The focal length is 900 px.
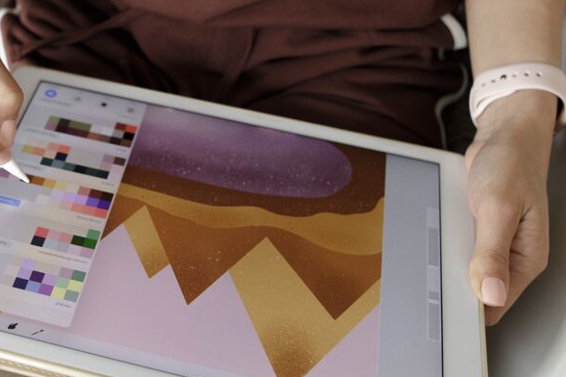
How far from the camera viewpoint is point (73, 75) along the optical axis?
2.15 ft

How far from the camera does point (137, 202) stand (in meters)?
0.60

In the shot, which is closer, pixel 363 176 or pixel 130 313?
pixel 130 313

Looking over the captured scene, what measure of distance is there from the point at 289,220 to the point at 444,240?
0.10 meters

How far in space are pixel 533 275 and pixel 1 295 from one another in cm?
36

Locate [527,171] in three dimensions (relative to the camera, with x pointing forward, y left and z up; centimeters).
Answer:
(65, -16, 1)

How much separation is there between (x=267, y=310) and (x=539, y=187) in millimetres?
221

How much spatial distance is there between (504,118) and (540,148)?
0.03 metres

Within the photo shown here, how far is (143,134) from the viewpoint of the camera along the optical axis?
63 cm

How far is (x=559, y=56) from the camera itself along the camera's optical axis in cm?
72

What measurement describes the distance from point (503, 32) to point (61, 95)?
0.34m

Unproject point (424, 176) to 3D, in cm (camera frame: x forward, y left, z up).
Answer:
(66, -10, 1)

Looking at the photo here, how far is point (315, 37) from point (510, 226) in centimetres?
22

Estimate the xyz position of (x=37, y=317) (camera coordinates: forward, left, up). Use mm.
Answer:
(531, 146, -78)

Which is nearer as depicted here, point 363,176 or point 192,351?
point 192,351

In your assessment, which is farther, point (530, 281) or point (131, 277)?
point (530, 281)

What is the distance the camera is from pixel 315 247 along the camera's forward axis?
60cm

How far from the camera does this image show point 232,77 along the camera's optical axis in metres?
0.74

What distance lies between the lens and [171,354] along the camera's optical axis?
53cm

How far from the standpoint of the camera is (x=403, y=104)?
753 millimetres

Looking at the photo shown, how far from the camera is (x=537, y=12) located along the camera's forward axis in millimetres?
714
